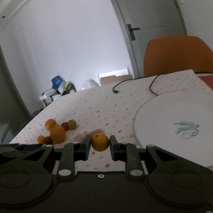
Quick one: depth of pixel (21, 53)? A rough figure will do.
Somewhere near 184 cm.
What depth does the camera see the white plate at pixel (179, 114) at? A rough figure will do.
23 cm from the camera.
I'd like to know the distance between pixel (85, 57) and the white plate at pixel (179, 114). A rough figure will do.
Roughly 171 cm.
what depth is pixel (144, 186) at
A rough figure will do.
Roughly 5 cm from the viewpoint.
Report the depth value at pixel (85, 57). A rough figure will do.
About 170 cm from the camera.
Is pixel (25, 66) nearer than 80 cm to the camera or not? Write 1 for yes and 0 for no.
0
